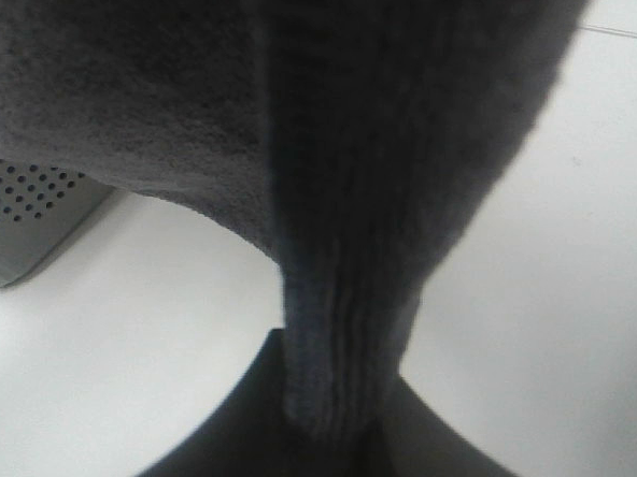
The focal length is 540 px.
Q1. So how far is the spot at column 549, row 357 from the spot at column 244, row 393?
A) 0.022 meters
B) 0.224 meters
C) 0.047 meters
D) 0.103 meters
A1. B

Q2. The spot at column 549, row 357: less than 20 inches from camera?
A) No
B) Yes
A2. B

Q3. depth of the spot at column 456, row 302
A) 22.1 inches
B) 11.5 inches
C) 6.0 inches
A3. B

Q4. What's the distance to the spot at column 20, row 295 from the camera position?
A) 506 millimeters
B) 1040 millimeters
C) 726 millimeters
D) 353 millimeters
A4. D

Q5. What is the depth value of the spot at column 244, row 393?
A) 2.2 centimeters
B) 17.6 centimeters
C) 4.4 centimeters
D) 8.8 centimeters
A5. D

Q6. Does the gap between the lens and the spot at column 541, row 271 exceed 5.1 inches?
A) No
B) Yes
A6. B

